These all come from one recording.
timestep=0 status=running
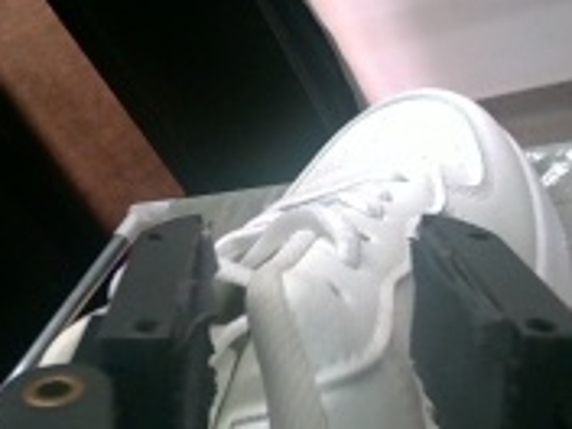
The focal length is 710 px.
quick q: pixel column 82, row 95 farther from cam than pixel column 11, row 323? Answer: yes
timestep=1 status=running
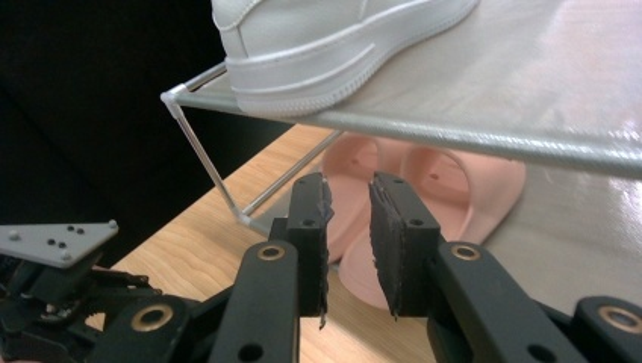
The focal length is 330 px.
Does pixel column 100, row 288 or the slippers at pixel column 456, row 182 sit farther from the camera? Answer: slippers at pixel column 456, row 182
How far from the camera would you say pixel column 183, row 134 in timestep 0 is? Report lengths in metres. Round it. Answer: 1.5
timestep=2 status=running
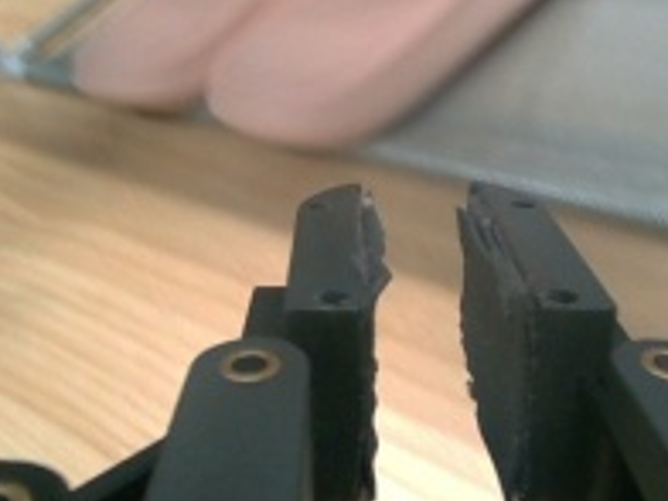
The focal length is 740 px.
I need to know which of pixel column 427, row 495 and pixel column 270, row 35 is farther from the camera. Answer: pixel column 270, row 35
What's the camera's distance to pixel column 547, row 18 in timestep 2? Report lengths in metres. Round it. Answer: 0.3
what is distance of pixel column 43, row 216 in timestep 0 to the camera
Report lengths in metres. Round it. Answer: 1.3
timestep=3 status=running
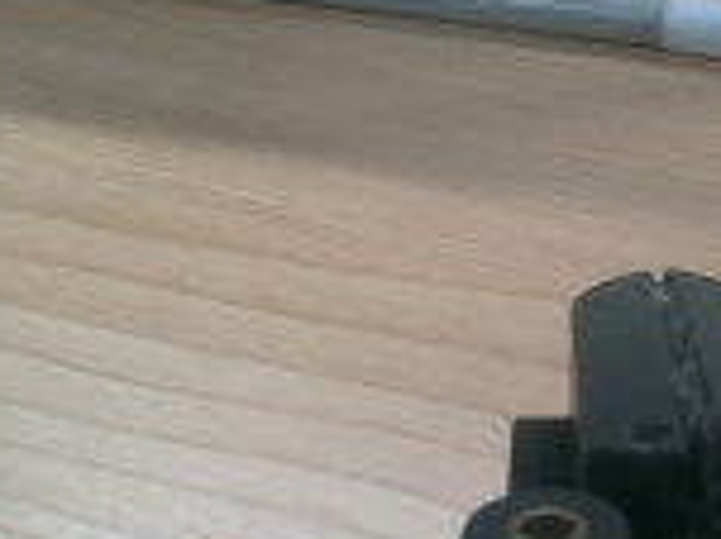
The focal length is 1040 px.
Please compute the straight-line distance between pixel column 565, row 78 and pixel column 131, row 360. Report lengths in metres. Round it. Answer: 0.1
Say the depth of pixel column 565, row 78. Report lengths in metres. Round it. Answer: 0.2
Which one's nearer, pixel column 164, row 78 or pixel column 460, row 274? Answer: pixel column 460, row 274
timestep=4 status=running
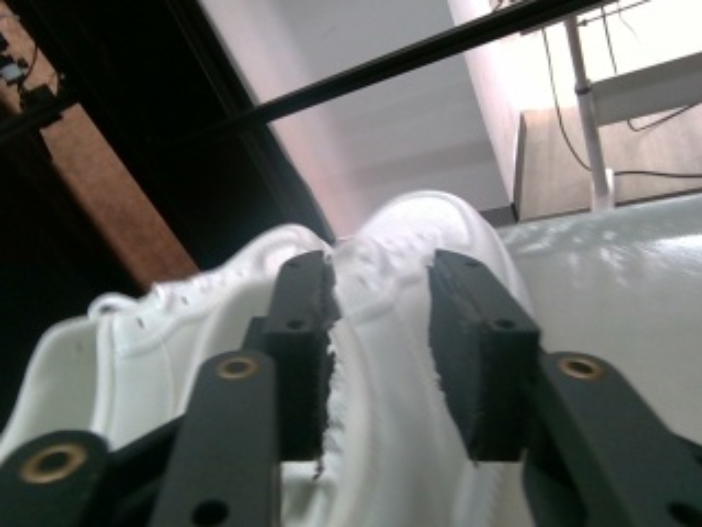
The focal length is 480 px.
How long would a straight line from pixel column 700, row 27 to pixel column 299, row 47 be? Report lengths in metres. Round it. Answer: 1.2
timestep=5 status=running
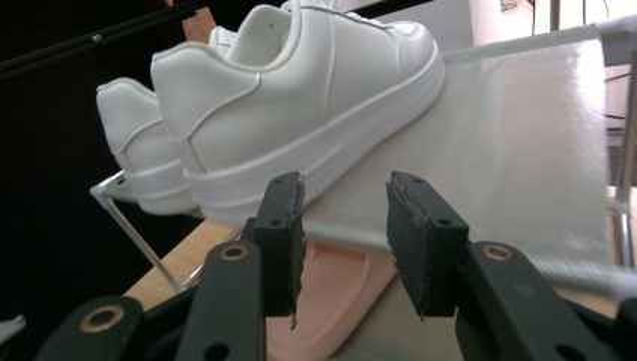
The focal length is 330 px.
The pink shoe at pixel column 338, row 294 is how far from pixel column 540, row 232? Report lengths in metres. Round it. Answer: 0.2
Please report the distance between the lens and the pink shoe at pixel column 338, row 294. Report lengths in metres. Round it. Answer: 0.3
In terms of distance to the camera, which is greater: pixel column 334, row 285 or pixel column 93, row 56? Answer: pixel column 93, row 56
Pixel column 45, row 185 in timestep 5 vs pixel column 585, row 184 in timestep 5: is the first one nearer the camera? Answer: no
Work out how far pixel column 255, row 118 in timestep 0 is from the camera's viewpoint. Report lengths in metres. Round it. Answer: 1.5
